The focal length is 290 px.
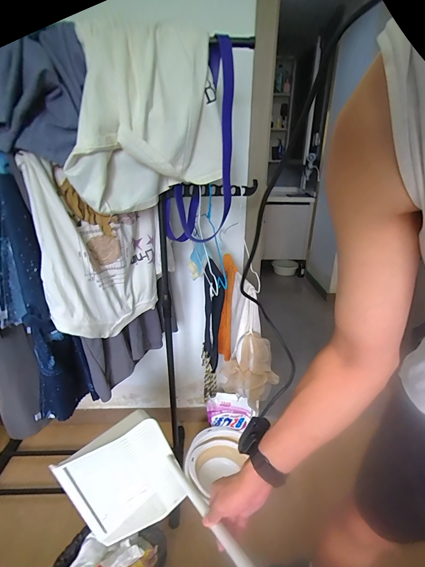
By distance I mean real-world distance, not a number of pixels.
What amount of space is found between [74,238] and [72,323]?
7.66 inches

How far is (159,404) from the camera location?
1295mm

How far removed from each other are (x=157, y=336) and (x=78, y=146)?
0.645 m

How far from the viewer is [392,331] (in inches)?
13.97

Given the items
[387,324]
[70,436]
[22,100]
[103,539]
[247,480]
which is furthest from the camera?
[70,436]

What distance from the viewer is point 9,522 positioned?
0.998 m

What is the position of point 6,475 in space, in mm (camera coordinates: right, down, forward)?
(-795, 740, 1115)

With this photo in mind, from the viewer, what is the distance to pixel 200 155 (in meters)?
0.698

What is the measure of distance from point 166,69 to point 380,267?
571 mm

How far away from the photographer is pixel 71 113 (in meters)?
0.578

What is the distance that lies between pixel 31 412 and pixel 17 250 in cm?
48.0

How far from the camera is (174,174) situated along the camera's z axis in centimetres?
65.5

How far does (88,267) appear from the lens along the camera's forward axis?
0.681 m

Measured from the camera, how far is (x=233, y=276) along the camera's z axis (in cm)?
90.8

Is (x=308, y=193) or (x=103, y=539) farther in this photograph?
(x=308, y=193)

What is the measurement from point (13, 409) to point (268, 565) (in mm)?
846

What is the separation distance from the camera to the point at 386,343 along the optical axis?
36.2cm

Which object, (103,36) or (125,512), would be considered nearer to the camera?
(103,36)

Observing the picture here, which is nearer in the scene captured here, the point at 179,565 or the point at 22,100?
the point at 22,100

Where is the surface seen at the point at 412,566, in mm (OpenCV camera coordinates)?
(569, 804, 821)

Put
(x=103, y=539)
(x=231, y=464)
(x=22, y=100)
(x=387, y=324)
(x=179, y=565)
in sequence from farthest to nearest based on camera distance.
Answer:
1. (x=231, y=464)
2. (x=179, y=565)
3. (x=103, y=539)
4. (x=22, y=100)
5. (x=387, y=324)

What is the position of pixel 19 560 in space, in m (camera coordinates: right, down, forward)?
(-0.600, 0.862, 0.902)

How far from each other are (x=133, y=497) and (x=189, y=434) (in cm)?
62.0
